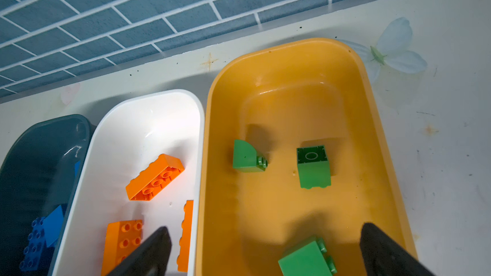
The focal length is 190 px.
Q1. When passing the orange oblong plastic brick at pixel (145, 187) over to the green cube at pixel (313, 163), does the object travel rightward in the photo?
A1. yes

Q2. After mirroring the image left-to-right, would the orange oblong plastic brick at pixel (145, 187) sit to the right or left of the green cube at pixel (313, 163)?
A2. right

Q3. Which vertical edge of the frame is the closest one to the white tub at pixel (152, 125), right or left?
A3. left

